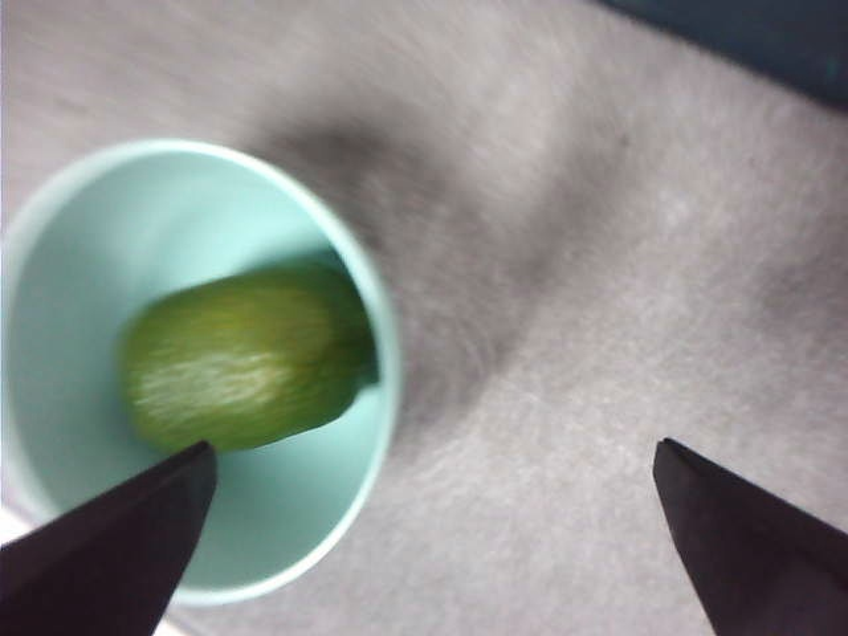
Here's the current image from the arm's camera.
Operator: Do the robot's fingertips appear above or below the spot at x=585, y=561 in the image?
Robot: The robot's fingertips appear above the spot at x=585, y=561 in the image.
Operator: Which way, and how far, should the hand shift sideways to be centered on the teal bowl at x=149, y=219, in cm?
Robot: About 8.3 centimetres to the left, I think.
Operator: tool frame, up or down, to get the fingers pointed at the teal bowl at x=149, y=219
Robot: Move up.
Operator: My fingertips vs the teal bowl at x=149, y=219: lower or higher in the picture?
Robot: In the picture, the fingertips appear lower than the teal bowl at x=149, y=219.
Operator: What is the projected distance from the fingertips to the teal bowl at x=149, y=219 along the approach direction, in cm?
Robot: 6.7 centimetres from the fingertips.
